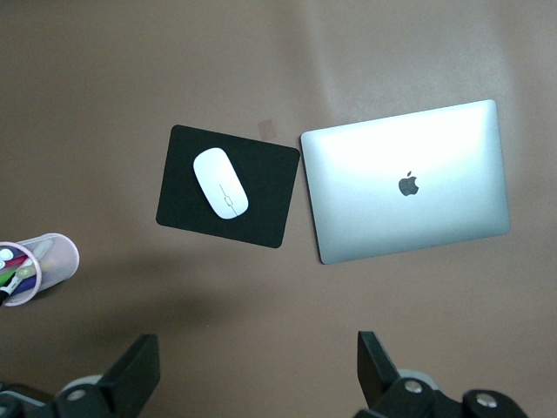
the surface at (489,100) → the surface at (155,280) length	60 centimeters
the surface at (145,57) depth (from camera)	52 centimeters
straight-line distance the surface at (58,276) to the surface at (16,90)	30 centimeters
camera-to-surface at (489,100) distance	51 centimeters
the surface at (155,280) depth value	55 centimeters
3D distance between the surface at (56,116) and the surface at (434,232)	62 centimeters
the surface at (56,116) z distance from camera	53 centimeters
